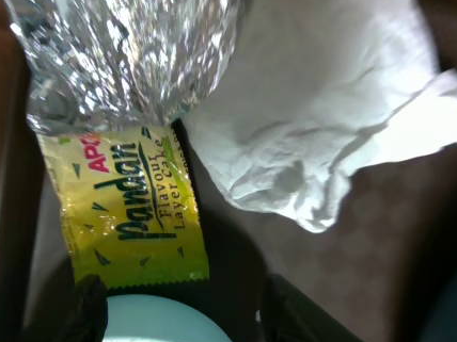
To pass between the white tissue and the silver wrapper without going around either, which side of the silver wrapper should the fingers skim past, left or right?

right

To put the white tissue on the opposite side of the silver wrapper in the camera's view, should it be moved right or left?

left

